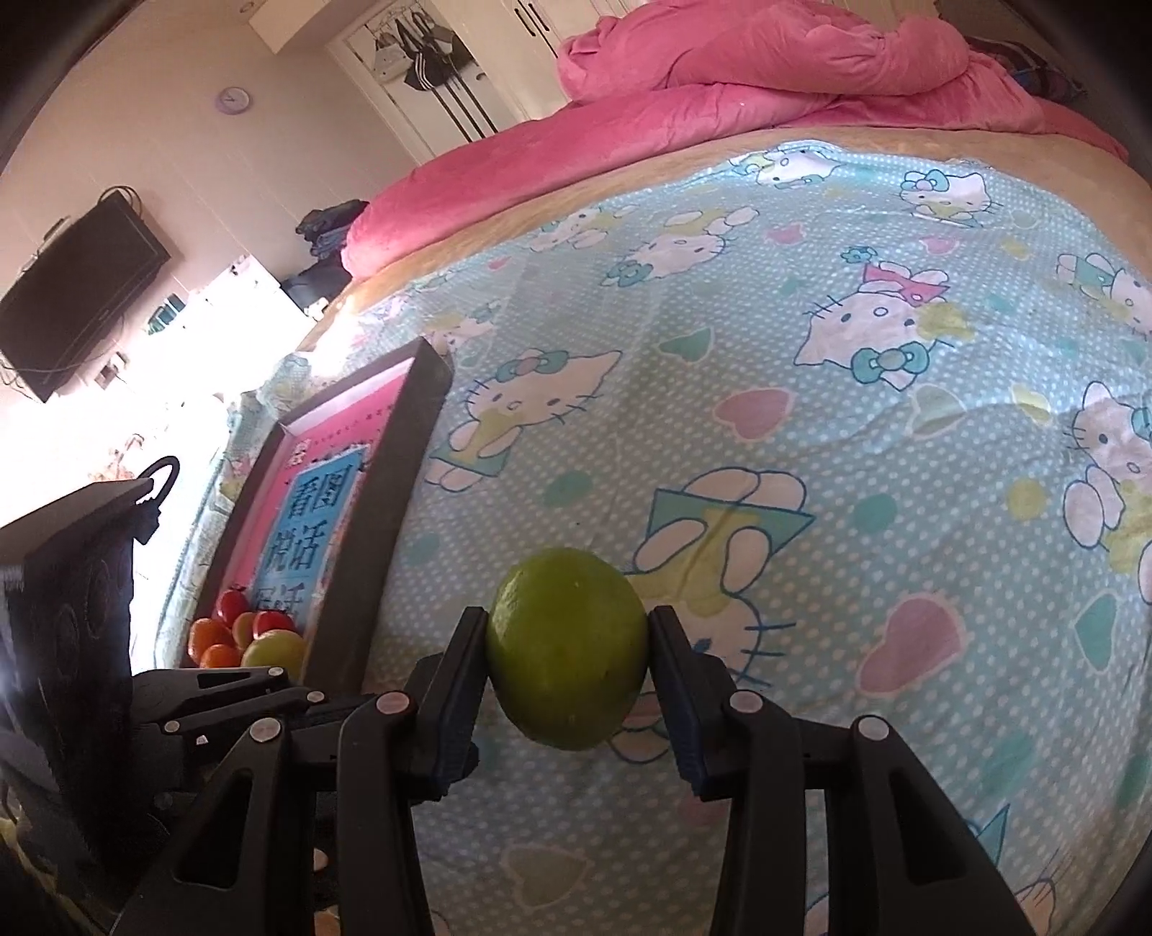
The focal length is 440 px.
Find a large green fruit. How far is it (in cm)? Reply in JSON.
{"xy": [567, 644], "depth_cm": 9.8}
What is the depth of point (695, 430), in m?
0.190
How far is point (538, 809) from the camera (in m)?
0.130
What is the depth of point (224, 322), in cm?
107.3
